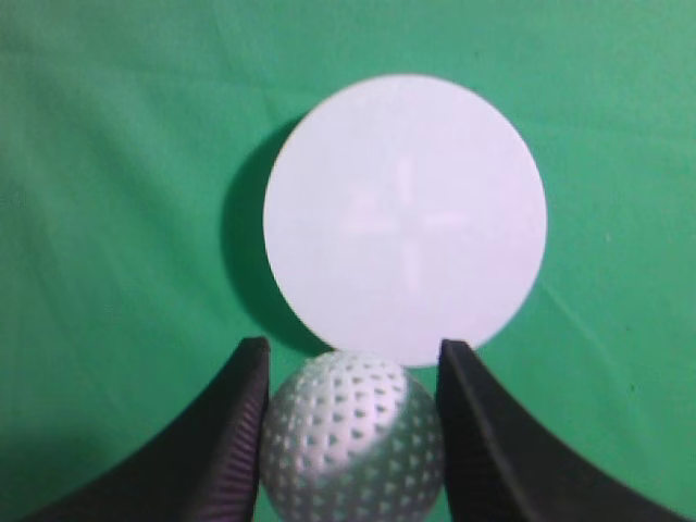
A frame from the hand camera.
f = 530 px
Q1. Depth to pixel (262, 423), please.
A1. 0.100 meters

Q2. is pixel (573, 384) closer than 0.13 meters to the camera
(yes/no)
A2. no

